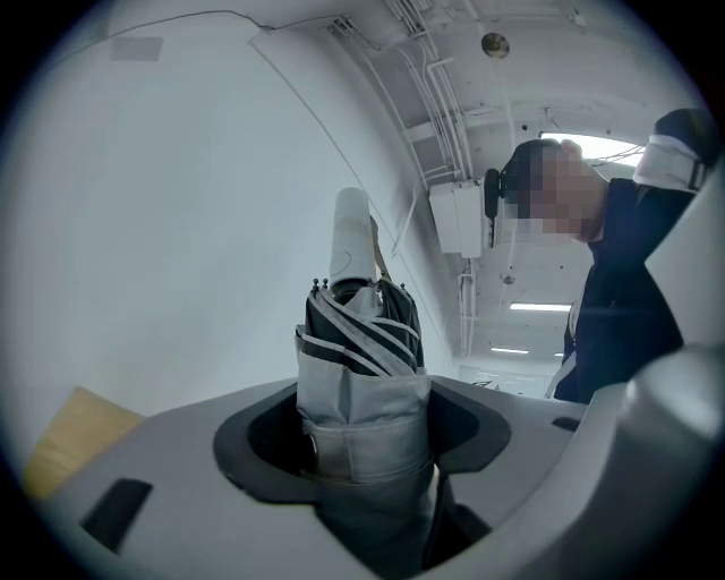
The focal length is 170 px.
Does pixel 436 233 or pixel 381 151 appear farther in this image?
pixel 436 233

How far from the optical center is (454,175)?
1.46 meters

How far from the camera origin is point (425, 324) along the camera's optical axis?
7.212 ft

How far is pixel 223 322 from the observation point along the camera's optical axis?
1.454 feet

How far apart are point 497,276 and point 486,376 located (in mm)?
4289

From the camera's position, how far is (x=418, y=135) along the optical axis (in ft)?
4.29

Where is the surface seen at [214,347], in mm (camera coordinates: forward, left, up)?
(416, 449, -172)

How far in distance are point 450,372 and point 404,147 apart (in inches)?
240.25

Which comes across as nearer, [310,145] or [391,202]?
[310,145]

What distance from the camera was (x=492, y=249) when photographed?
2.66m

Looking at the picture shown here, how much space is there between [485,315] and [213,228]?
598.3 centimetres

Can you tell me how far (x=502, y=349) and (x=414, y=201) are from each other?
20.487ft

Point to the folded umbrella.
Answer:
(359, 339)

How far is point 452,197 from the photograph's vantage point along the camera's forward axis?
58.39 inches

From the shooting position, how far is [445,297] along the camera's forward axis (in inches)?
132.79

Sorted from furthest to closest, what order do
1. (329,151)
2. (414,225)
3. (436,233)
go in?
(436,233) → (414,225) → (329,151)

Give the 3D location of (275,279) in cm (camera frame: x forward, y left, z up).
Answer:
(59.3, 31.6, 4.4)

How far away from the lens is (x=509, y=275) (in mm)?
2039
